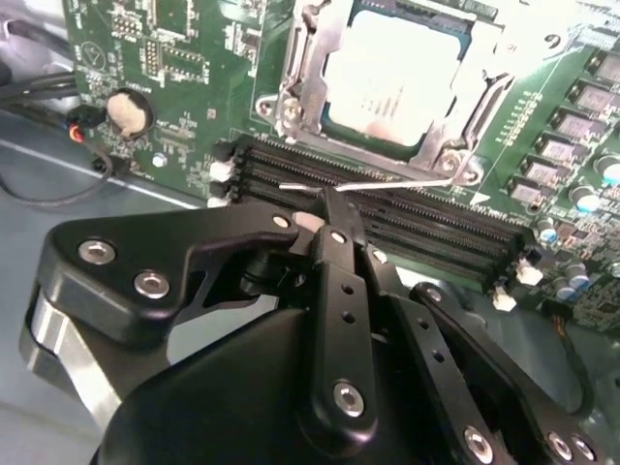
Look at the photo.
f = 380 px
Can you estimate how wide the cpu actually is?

about 0.047 metres

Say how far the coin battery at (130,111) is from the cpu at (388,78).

about 0.122 metres

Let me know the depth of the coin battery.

about 0.183 metres

